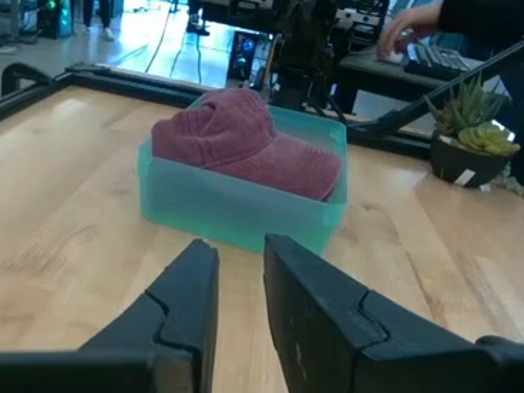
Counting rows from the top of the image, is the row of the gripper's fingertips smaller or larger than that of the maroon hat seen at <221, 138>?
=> larger
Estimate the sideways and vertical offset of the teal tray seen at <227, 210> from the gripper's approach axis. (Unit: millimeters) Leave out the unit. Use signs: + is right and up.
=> [17, -117]
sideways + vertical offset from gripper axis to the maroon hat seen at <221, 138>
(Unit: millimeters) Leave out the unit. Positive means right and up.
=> [14, -70]
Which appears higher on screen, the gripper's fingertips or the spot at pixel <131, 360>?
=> the gripper's fingertips
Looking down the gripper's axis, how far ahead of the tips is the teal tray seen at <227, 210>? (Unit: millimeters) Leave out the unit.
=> 269
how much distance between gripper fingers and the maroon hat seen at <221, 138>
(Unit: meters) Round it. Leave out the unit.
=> 0.34
